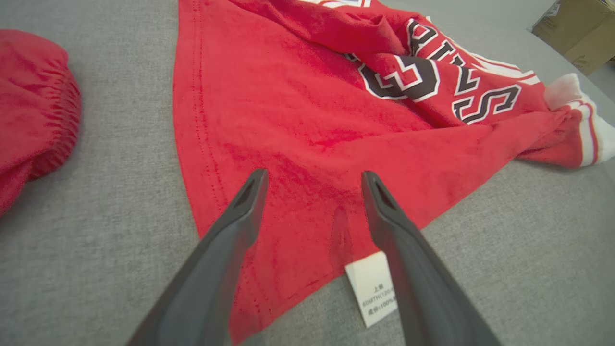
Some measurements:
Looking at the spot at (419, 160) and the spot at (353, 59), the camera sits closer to the spot at (419, 160).
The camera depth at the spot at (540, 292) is 141 millimeters.
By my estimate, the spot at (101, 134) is 122 millimeters from the camera.
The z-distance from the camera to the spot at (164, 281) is 99 millimeters.
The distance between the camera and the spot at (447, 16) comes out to 315 millimeters.
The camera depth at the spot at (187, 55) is 161 millimeters.
